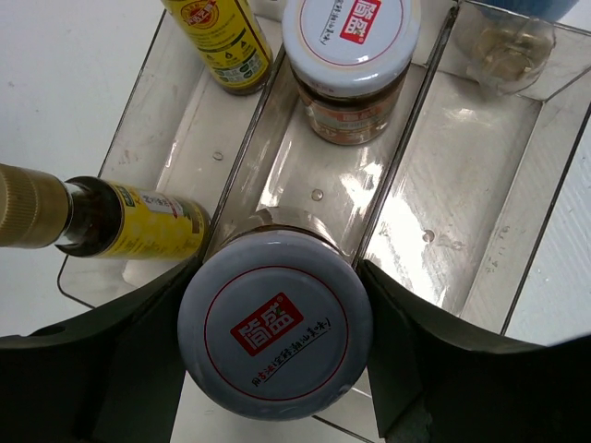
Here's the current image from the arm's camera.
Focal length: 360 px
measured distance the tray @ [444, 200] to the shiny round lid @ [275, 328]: 18 cm.
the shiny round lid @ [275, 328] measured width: 6 cm.
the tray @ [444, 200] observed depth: 24 cm.
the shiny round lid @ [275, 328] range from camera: 10 cm.
